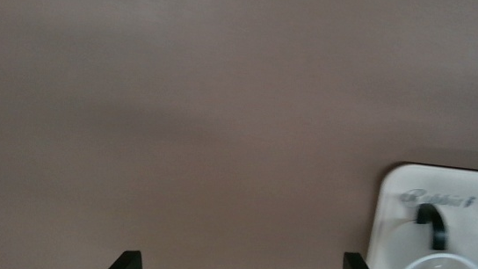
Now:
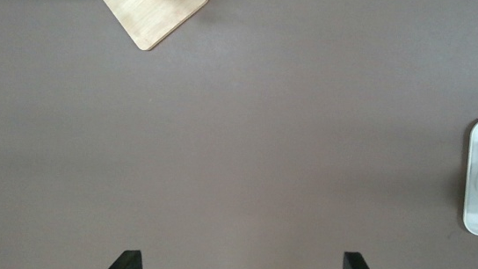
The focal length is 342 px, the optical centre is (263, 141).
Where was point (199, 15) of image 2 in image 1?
out of view
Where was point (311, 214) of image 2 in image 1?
[171, 253]
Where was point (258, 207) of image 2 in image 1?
[107, 234]
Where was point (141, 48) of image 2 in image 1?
out of view
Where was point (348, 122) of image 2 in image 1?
[221, 144]
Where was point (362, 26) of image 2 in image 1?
[246, 10]
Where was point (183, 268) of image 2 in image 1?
out of view
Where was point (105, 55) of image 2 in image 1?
out of view
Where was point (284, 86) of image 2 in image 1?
[137, 84]
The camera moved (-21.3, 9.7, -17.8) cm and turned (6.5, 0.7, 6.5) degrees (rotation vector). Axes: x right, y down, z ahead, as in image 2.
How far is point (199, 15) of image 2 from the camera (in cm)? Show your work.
Same point in image 1: out of view, so can't triangulate
Depth: about 61.7 cm
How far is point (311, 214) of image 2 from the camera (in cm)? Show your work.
Same point in image 1: (171, 253)
Lens distortion: small
With the camera's turn undone = (171, 253) rotated by (-6.5, -0.7, -6.5) degrees = (178, 309)
Shift in x = 178 - 311 = -133 px
Pixels from centre = 178 - 263 = -85 px
Depth = (focal length * move right - pixels from centre * move ahead) / shift = (342 * (-21.3) - (-85) * (-17.8)) / (-133) = (-7284.6 - 1513) / (-133) = -8797.6 / (-133) = 66.1 cm
